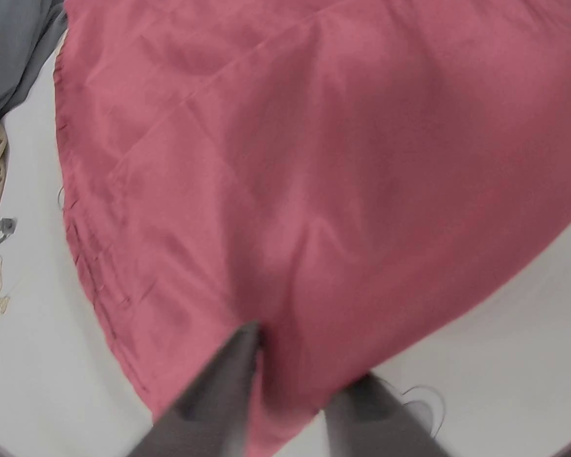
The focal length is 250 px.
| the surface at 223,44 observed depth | 10 cm |
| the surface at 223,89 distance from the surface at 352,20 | 6 cm |
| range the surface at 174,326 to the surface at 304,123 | 9 cm |
